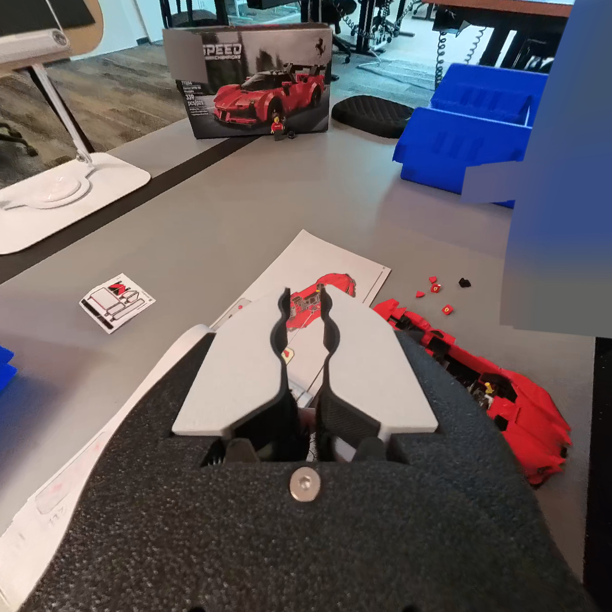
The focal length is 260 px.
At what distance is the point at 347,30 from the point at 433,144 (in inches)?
182.00

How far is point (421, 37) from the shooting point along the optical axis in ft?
12.25

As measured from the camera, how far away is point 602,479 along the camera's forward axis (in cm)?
18.6

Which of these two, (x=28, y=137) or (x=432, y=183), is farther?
(x=28, y=137)

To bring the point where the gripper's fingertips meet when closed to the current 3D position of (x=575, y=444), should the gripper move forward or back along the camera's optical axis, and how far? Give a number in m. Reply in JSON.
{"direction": "forward", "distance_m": 0.056}

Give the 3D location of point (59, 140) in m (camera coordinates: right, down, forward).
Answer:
(-1.883, -1.263, 1.958)

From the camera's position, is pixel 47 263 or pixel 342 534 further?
pixel 47 263

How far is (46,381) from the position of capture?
0.746ft

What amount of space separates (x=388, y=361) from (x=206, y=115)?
0.57 meters

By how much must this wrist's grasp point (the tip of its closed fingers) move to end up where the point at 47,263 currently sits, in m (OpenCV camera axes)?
(-0.311, -0.043, 0.165)

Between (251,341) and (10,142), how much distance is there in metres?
3.13

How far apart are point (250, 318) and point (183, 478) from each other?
59mm

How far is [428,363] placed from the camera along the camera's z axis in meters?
0.08

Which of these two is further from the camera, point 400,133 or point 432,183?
point 400,133

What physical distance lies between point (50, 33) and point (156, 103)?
2857mm

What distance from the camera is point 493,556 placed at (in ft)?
0.13

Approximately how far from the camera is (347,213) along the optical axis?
368mm

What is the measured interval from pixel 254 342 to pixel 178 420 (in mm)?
33

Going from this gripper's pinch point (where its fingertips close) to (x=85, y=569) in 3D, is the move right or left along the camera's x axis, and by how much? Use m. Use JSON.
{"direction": "left", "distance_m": 0.034}

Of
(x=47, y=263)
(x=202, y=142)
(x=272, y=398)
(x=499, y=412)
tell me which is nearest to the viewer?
(x=272, y=398)

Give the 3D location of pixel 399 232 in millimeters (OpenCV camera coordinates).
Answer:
(125, -99, 344)

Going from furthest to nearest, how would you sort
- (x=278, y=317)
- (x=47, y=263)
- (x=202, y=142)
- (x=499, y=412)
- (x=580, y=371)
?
(x=202, y=142)
(x=47, y=263)
(x=580, y=371)
(x=499, y=412)
(x=278, y=317)

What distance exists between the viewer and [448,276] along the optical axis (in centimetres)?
30.0

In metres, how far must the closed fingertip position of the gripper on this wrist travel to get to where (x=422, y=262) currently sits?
0.22

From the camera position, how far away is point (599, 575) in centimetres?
15.9

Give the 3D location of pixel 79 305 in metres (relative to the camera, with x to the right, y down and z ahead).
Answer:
(-0.242, -0.001, 0.274)

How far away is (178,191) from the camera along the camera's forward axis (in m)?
0.40
